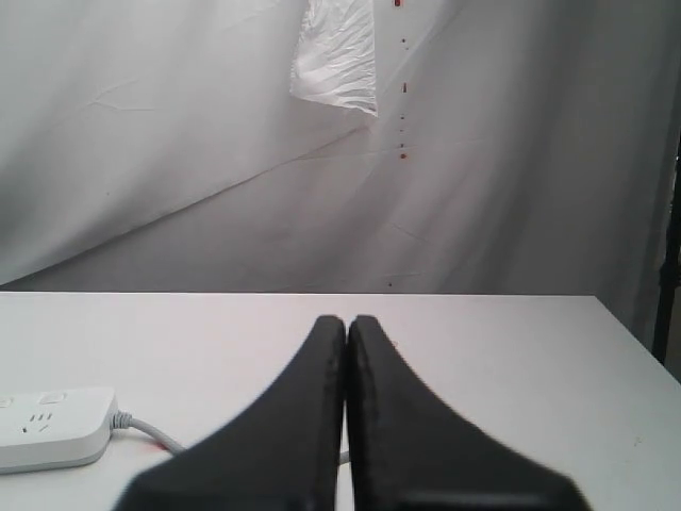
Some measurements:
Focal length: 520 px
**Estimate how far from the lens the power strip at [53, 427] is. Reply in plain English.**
The power strip at [53, 427] lies at roughly 0.406 m from the camera.

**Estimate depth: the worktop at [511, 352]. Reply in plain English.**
The range from the camera to the worktop at [511, 352] is 0.578 m.

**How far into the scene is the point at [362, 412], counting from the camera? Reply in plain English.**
From the lens, the point at [362, 412] is about 0.083 m away.

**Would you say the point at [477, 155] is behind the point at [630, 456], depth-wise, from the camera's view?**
yes

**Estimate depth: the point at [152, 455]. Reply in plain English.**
From the viewpoint of this photo, the point at [152, 455] is 0.432 m away.

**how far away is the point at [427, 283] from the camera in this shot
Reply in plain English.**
The distance from the camera to the point at [427, 283] comes out to 1.001 m.

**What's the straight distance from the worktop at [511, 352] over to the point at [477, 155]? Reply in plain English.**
The distance of the worktop at [511, 352] from the point at [477, 155] is about 0.439 m.

